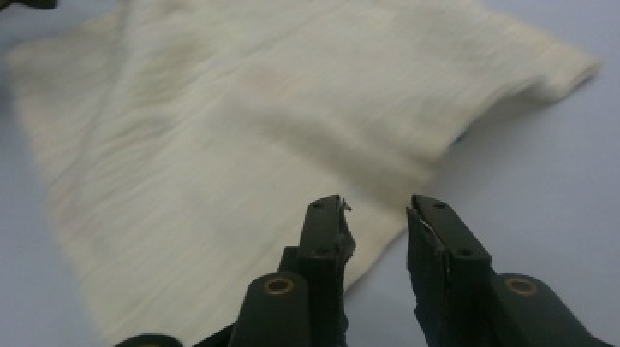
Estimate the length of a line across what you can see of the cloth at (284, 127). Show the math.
Actual size ≈ 28.4 cm
Opposite edges: (51, 210), (546, 34)
Size in pixels = √((546 - 51)² + (210 - 34)²) = 525 px
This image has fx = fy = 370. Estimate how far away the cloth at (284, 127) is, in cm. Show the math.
Distance = focal length · actual size / size in pixels = 370 · 28.4 / 525 = 20.0 cm
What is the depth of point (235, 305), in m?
0.154
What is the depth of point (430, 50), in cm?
21.4
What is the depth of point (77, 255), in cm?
17.5
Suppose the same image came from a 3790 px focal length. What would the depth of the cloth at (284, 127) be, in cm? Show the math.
Distance = focal length · actual size / size in pixels = 3790 · 28.4 / 525 = 205.0 cm
